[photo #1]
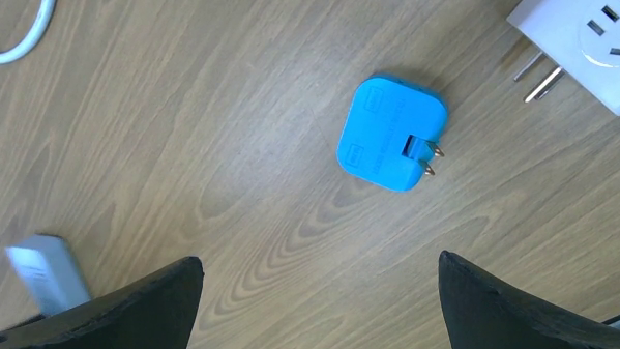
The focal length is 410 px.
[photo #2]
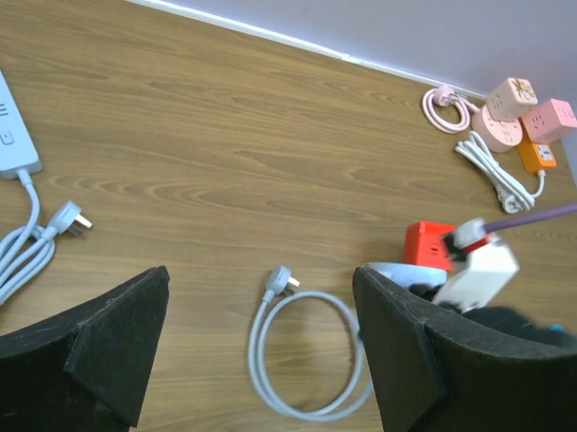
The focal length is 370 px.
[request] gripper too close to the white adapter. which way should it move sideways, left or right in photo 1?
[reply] left
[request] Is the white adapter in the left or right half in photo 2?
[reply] left
